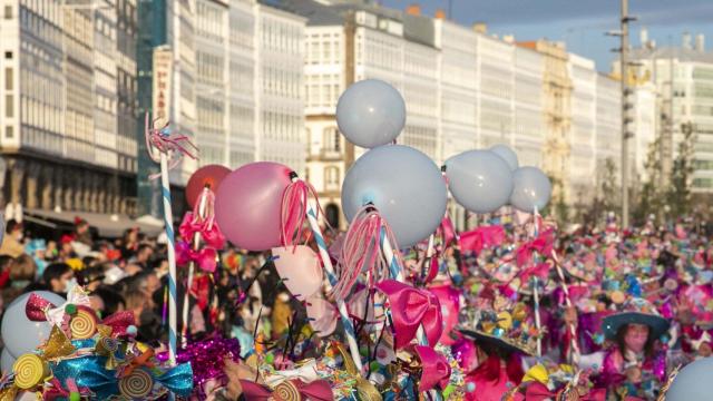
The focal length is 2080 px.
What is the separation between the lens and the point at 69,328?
7.25 m

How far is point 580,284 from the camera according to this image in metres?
19.1

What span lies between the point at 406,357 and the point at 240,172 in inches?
44.3

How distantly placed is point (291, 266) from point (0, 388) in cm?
272

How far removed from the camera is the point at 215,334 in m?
9.98

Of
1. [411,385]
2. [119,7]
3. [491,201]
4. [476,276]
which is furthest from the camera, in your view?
[119,7]

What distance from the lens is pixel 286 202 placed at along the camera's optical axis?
924cm

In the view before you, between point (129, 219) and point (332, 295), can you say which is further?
point (129, 219)

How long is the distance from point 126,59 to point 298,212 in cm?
6508

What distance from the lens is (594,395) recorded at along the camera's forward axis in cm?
934

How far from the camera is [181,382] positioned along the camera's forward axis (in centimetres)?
731

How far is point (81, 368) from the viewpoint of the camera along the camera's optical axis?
7188mm

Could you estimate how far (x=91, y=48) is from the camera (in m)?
67.0

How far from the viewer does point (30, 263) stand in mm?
13977

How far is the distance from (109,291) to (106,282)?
155 inches

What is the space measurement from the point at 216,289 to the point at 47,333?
5.47 metres

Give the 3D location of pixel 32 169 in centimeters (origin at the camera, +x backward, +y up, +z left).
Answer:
(-5600, 83, 872)

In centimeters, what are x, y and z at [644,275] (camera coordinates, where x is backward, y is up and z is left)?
(-2089, -76, -290)

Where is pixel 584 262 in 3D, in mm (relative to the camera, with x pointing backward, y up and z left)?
(-23562, -701, -2584)

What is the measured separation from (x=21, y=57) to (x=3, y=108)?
4.74 feet

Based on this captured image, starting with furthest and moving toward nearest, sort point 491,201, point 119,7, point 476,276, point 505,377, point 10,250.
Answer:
point 119,7
point 476,276
point 10,250
point 491,201
point 505,377

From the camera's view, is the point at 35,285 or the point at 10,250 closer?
the point at 35,285
